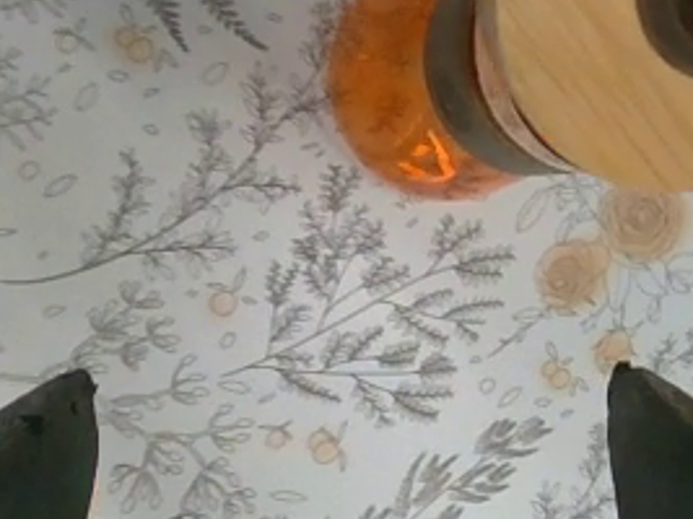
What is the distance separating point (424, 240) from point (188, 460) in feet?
0.394

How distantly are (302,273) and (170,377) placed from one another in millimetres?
61

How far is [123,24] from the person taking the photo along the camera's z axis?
0.352 meters

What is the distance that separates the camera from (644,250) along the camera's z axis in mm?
418

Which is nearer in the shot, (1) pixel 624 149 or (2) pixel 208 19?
(1) pixel 624 149

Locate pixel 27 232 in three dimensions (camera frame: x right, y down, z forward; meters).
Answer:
(-0.109, -0.009, 0.348)

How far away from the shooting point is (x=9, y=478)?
0.112m

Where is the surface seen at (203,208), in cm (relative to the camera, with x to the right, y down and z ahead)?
(-5.1, -1.8, 36.5)

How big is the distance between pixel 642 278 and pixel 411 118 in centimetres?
13.8

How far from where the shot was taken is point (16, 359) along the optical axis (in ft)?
1.149

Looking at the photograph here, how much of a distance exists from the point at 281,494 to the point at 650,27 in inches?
9.46

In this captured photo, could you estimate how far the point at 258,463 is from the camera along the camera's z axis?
37.8 centimetres

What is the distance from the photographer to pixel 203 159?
363 millimetres

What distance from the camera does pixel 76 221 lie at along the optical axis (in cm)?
35.3

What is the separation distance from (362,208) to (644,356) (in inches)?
5.46

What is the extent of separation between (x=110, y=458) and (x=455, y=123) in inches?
6.79

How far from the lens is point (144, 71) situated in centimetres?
35.5

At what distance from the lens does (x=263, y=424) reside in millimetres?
377

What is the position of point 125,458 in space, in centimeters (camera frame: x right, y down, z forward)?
(-7.9, 7.1, 36.4)
